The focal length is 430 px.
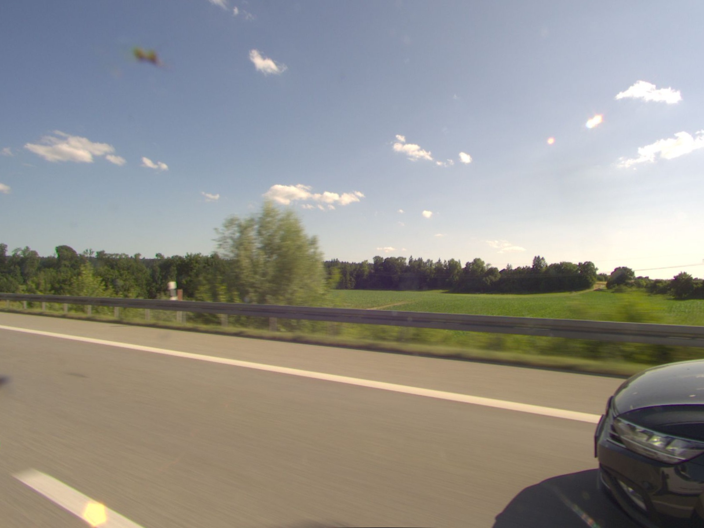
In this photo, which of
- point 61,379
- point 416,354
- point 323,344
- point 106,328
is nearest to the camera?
point 61,379

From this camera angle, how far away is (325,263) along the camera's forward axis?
23.7 metres

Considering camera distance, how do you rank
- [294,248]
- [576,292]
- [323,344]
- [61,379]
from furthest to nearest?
[294,248] > [576,292] > [323,344] > [61,379]

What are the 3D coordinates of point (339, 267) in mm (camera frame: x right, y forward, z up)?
(-502, 18070, -135)

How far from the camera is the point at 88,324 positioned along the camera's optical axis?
1379 centimetres

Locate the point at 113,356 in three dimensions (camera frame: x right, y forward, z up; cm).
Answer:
(-441, 829, -164)

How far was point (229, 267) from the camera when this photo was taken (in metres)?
19.4

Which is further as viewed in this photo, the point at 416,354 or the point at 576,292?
the point at 576,292

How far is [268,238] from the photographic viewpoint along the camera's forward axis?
19.8m

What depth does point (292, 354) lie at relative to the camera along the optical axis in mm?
8294

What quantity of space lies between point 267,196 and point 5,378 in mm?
14788

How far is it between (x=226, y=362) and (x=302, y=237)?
1224 cm

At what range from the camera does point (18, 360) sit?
26.3ft

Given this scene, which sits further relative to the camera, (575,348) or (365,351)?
(575,348)

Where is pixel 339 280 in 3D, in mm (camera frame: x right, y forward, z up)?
(-512, 18084, -655)

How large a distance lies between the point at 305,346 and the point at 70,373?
4.02 m

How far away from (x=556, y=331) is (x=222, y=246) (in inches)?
643

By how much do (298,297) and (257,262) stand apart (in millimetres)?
2584

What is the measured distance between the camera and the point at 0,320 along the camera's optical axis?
1496 centimetres

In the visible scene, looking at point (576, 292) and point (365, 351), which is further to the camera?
point (576, 292)

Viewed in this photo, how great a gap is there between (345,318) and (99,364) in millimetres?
4715

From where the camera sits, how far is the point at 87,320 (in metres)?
14.7

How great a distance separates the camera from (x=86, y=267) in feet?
87.8
